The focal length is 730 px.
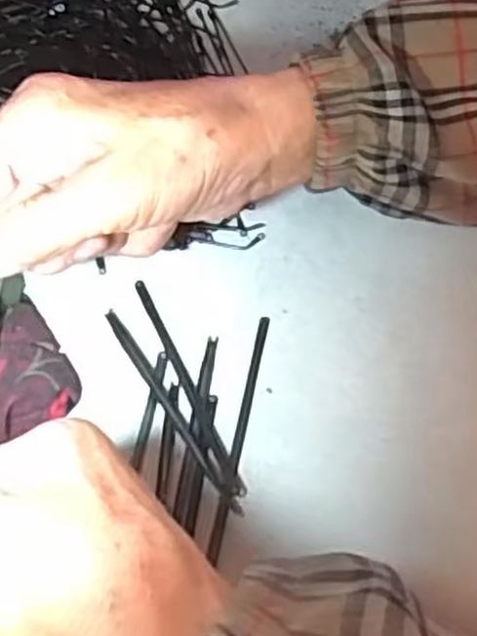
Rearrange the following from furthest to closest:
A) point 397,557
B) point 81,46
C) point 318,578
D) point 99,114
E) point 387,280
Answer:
point 81,46, point 387,280, point 397,557, point 99,114, point 318,578

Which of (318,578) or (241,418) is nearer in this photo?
(318,578)

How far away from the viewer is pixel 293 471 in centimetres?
30.1

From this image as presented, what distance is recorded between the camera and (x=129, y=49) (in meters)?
0.377

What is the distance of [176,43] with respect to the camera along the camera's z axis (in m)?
0.379

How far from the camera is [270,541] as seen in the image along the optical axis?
11.51 inches

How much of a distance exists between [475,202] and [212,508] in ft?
0.521

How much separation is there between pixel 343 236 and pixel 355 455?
9.4 cm

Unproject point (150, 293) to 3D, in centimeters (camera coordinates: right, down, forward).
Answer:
(-3.7, -1.3, 33.4)

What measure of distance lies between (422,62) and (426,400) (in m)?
0.137

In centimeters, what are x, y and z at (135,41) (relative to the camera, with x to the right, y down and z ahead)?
(-5.6, -14.8, 37.9)

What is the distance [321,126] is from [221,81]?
0.041 meters

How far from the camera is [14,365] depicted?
1.033 ft

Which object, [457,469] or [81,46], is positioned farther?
[81,46]

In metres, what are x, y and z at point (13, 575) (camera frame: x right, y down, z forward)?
(-0.050, 0.056, 0.198)

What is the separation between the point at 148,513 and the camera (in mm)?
210

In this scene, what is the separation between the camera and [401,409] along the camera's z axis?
0.998 feet

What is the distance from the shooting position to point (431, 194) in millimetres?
289

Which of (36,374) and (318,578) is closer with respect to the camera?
(318,578)

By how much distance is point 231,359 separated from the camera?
1.049 ft

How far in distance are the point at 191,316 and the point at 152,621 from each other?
14.9 centimetres

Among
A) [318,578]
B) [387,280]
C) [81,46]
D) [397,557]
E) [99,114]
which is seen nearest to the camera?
[318,578]
